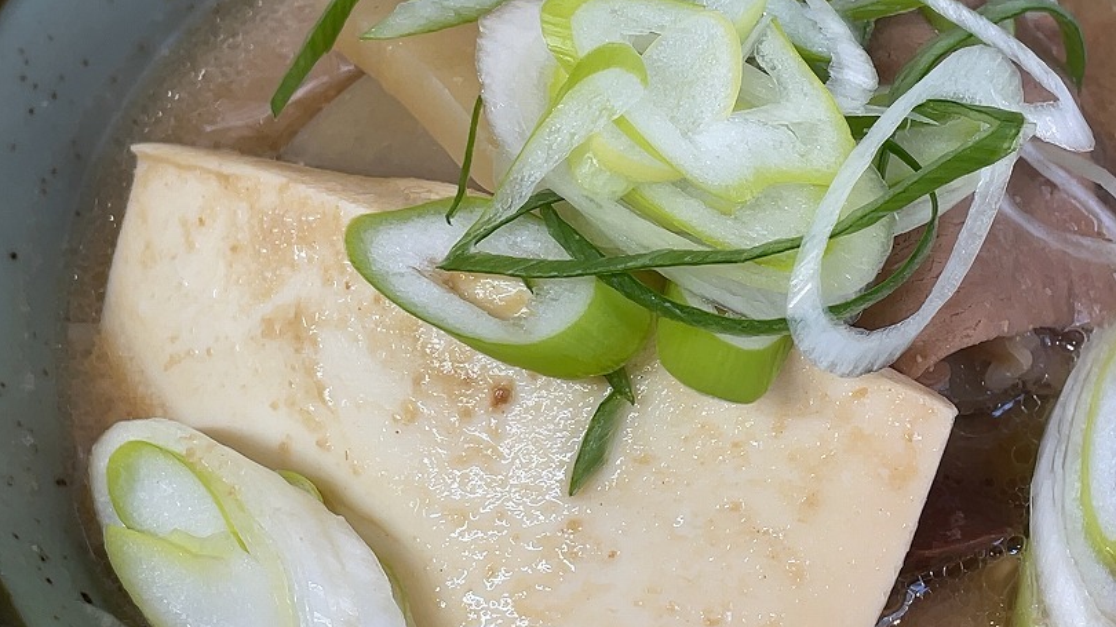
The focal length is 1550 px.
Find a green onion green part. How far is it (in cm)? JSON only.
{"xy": [349, 2], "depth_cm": 13.4}
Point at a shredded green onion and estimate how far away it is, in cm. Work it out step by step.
Position in the image: (849, 222)
Edge pixels: (444, 268), (1014, 152)
Size in the image = sqrt((1014 - 444)^2 + (268 - 152)^2) = 582 px
Actual size ≈ 4.3 cm
Distance = focal length * actual size / size in the image = 1550 * 4.3 / 582 = 11.5 cm
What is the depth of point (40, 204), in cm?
14.4
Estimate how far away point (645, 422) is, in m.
0.127
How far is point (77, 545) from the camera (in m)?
0.133
